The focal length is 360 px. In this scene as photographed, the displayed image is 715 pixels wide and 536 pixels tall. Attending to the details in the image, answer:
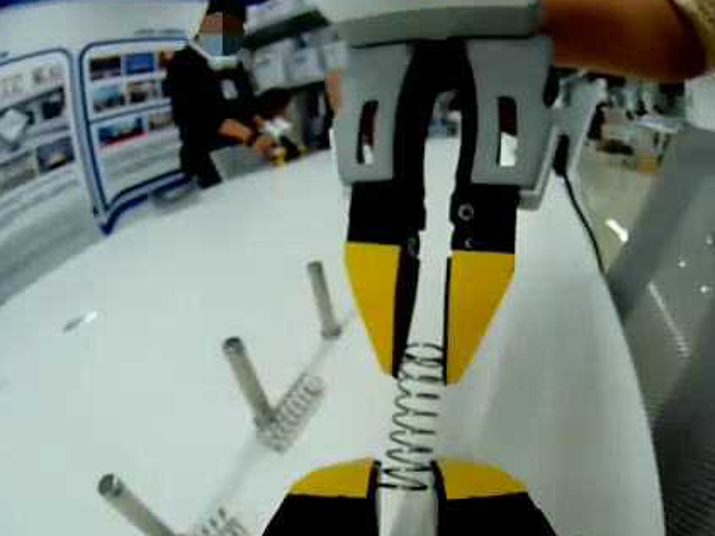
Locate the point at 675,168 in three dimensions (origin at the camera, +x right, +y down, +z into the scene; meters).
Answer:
(0.254, -0.088, 0.200)

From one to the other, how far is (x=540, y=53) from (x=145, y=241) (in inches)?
31.50

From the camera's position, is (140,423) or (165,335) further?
(165,335)

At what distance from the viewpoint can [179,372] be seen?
25.4 cm

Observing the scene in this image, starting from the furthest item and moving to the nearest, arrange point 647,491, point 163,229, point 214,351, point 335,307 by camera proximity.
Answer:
point 163,229 > point 335,307 > point 214,351 > point 647,491

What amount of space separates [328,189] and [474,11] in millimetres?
713

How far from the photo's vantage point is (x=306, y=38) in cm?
260.3

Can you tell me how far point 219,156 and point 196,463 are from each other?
1.439 meters

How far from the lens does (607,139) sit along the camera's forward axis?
3638 millimetres

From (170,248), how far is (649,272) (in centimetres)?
69.5

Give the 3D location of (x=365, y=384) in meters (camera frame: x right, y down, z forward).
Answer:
(0.004, 0.072, 0.216)

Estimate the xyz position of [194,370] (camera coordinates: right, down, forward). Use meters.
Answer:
(-0.129, 0.077, 0.253)

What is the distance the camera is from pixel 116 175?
6.155ft

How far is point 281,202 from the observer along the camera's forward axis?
2.447ft

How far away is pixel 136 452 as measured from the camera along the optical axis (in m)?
0.179

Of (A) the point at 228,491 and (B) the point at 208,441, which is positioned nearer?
(A) the point at 228,491

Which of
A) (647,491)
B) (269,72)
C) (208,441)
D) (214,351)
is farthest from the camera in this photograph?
(269,72)

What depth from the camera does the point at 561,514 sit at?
4.30 inches

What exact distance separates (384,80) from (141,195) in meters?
2.471

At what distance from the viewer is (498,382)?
19.4cm

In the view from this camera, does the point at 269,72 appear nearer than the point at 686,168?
No

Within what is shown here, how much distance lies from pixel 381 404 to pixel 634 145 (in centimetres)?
500.4

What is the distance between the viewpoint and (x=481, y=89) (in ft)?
0.359
